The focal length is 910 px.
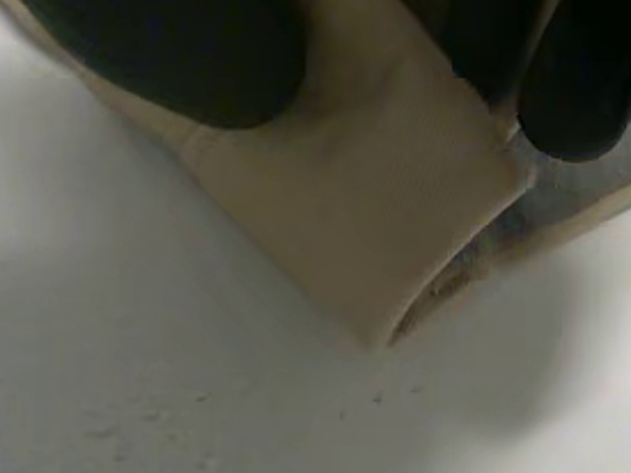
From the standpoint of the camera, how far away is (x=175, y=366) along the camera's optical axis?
4.58 inches

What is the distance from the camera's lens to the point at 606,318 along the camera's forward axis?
0.541 ft

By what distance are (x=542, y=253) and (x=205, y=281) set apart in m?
0.07

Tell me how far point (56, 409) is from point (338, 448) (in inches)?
1.40

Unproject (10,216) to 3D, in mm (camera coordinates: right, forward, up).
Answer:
(-37, 118, 3)

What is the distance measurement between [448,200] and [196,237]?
3.6cm

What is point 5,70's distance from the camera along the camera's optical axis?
132 mm

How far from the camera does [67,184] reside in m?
0.12

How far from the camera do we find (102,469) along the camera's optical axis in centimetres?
10.5

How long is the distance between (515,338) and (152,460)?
0.07 meters

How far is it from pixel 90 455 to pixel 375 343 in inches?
1.76

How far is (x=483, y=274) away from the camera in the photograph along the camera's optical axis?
0.15 meters

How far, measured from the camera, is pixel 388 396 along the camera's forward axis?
129 millimetres

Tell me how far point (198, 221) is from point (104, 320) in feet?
0.07

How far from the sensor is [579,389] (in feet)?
0.49

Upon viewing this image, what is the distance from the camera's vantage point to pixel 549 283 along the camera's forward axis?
0.536 feet

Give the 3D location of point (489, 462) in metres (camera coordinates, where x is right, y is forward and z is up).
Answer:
(0.025, 0.131, -0.033)

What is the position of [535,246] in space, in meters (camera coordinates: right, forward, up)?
(0.042, 0.168, -0.002)
